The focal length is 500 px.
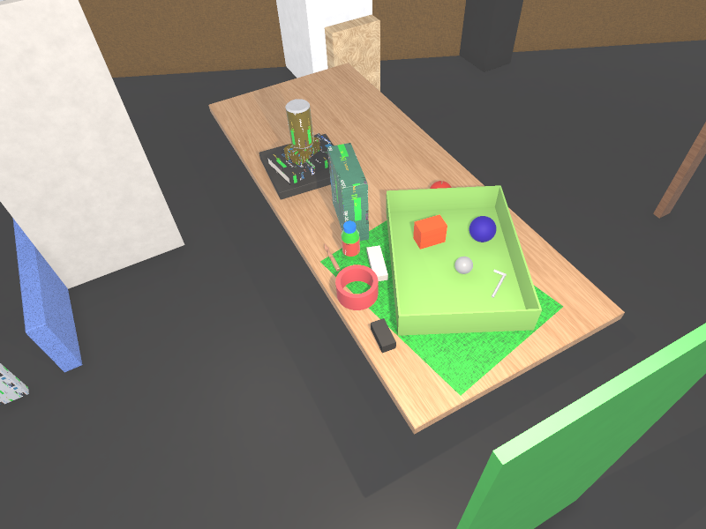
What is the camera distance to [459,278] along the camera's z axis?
1.202 meters

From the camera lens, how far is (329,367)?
2032 mm

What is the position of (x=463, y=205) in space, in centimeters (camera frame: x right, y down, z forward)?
(30.0, -15.9, 135.2)

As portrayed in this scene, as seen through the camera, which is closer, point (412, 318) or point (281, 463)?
point (412, 318)

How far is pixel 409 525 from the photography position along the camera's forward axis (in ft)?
5.375

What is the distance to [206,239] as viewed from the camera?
99.88 inches

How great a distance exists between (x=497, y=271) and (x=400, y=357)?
1.100 ft

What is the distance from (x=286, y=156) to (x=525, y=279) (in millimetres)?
747

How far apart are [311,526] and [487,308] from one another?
3.352 ft

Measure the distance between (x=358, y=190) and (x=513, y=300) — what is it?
1.441ft

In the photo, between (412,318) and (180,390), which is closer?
(412,318)

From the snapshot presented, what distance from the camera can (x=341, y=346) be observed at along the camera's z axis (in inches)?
82.47

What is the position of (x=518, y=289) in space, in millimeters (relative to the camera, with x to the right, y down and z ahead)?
(389, 59, 1172)

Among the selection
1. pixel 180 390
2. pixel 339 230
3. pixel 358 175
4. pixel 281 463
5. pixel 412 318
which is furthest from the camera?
pixel 180 390

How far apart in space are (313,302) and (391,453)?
750 millimetres

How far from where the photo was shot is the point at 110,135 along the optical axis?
1.967m

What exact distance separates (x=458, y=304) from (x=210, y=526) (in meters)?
1.178

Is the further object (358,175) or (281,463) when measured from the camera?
(281,463)

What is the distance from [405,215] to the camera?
135.0 centimetres

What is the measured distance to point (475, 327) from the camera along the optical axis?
1.089 meters

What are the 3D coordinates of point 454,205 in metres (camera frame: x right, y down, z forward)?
(0.274, -0.159, 1.351)

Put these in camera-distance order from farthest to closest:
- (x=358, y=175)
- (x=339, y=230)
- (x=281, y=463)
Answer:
(x=281, y=463), (x=339, y=230), (x=358, y=175)

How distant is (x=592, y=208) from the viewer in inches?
101.10
